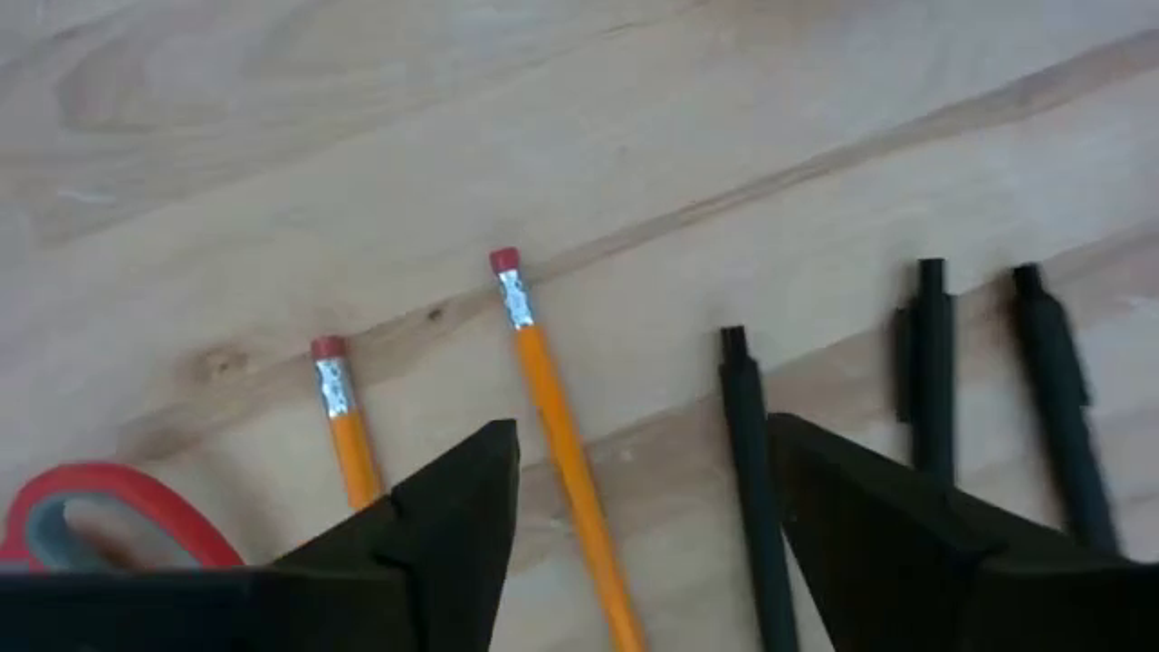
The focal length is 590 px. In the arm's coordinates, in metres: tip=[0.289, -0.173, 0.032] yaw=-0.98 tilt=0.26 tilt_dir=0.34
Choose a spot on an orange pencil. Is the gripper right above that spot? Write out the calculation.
Orange pencil: at (545, 386)
Going straight down, the gripper lands at: (610, 384)
Error right in the image ~ -0.017 m
Error up in the image ~ 0.001 m
Image right, in the arm's axes = (cos(yaw), sin(yaw)) = (cos(-0.98), sin(-0.98)) = (0.557, -0.830)
Image up, in the arm's axes = (-sin(yaw), cos(yaw)) = (0.830, 0.557)
Move = error right * image right + error up * image up = -0.017 * (0.557, -0.830) + 0.001 * (0.830, 0.557) = (-0.009, 0.015) m
New position = tip + move = (0.289, -0.173) + (-0.009, 0.015) = (0.280, -0.158) m
Length of the move = sqrt((-0.009)**2 + 0.015**2) = 0.017 m
Lined up (within 0.02 m)? 0.017 < 0.02, so yes
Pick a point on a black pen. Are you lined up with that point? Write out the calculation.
Black pen: at (1053, 363)
Going straight down, the gripper lands at: (610, 384)
Error right in the image ~ 0.118 m
Error up in the image ~ 0.006 m
Image right, in the arm's axes = (cos(yaw), sin(yaw)) = (cos(-0.98), sin(-0.98)) = (0.557, -0.830)
Image up, in the arm's axes = (-sin(yaw), cos(yaw)) = (0.830, 0.557)
Move = error right * image right + error up * image up = 0.118 * (0.557, -0.830) + 0.006 * (0.830, 0.557) = (0.071, -0.095) m
New position = tip + move = (0.289, -0.173) + (0.071, -0.095) = (0.360, -0.268) m
Length of the move = sqrt(0.071**2 + (-0.095)**2) = 0.119 m
Lined up (within 0.02 m)? 0.119 >= 0.02, so no
